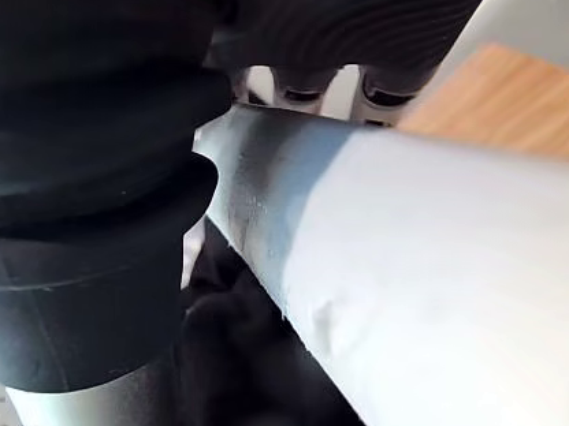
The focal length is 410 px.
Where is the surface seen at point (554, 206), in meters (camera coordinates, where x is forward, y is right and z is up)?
(0.050, 0.033, 0.001)

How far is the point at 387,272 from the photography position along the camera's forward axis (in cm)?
6.0

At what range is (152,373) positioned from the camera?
0.07 meters

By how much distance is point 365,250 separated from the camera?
0.212ft

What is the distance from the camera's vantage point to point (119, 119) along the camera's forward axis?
47mm

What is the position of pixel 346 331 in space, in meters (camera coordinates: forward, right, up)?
(0.063, 0.010, -0.019)

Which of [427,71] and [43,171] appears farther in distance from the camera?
[427,71]

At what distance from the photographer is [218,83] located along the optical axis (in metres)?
0.06

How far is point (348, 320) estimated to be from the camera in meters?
0.06

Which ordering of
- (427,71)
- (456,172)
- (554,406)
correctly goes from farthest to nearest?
(427,71)
(456,172)
(554,406)

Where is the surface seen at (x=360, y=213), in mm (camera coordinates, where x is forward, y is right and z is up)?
(68, 12, 0)

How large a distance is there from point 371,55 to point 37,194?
0.201 feet

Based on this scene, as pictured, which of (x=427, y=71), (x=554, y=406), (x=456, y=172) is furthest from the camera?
(x=427, y=71)

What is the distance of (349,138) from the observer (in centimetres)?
7.6

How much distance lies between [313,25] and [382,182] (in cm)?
2.7

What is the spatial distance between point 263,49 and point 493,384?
5.9cm

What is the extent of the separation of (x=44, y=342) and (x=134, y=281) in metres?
0.02

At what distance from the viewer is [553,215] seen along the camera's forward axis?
50 mm

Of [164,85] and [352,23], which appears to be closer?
[164,85]

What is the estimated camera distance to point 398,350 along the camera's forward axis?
0.179 feet

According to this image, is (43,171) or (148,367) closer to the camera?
(43,171)

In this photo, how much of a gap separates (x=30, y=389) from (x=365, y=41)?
0.08 meters

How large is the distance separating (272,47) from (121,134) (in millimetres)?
34
